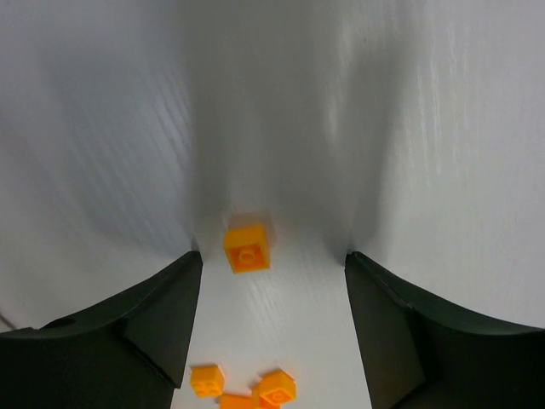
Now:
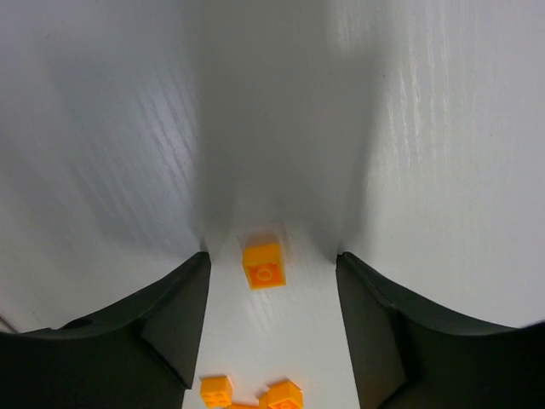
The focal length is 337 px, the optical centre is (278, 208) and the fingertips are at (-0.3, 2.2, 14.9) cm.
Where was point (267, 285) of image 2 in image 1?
[252, 269]
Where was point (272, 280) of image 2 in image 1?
[260, 267]
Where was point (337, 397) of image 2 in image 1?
[332, 389]
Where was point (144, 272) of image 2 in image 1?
[136, 268]
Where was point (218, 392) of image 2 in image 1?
[208, 381]
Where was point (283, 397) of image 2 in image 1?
[274, 387]
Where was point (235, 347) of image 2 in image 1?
[225, 336]
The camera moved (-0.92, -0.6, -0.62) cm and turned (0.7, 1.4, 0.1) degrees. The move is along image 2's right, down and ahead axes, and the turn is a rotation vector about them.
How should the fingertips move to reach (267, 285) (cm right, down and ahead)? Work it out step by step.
Same point in image 1: (252, 269)
Lens distortion: small
Corrected for the turn = (252, 269) rotated by (-0.7, -1.4, -0.1) degrees = (244, 273)
Disparity in x = 244 − 267 = -23 px
Pixels from centre = 244 − 278 = -34 px
Depth = (focal length × move right − pixels from centre × move ahead) ÷ disparity = (337 × (-0.92) − (-34) × (-0.62)) ÷ (-23) = (-310.04 − 21.08) ÷ (-23) = -331.12 ÷ (-23) = 14.4 cm
Right of the camera = (x − centre x) × depth ÷ focal length = (267 − 278) × 14.4 ÷ 337 = -0.5 cm
Down from the camera = (y − centre y) × depth ÷ focal length = (285 − 208) × 14.4 ÷ 337 = 3.3 cm
Offset = (right, down, depth) − fingertips = (-0.5, 3.3, 14.4) − (-0.3, 2.2, 14.9) = (-0.2, 1.1, -0.5) cm
Between the fingers? yes
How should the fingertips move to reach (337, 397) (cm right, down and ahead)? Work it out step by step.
Same point in image 1: (332, 389)
Lens distortion: small
Corrected for the turn = (332, 389) rotated by (-0.7, -1.4, -0.1) degrees = (324, 394)
Disparity in x = 324 − 337 = -13 px
Pixels from centre = 324 − 278 = 46 px
Depth = (focal length × move right − pixels from centre × move ahead) ÷ disparity = (337 × (-0.92) − 46 × (-0.62)) ÷ (-13) = (-310.04 − (-28.52)) ÷ (-13) = -281.52 ÷ (-13) = 21.7 cm
Right of the camera = (x − centre x) × depth ÷ focal length = (337 − 278) × 21.7 ÷ 337 = 3.8 cm
Down from the camera = (y − centre y) × depth ÷ focal length = (397 − 208) × 21.7 ÷ 337 = 12.2 cm
Offset = (right, down, depth) − fingertips = (3.8, 12.2, 21.7) − (-0.3, 2.2, 14.9) = (4.1, 10.0, 6.8) cm
Between the fingers? no
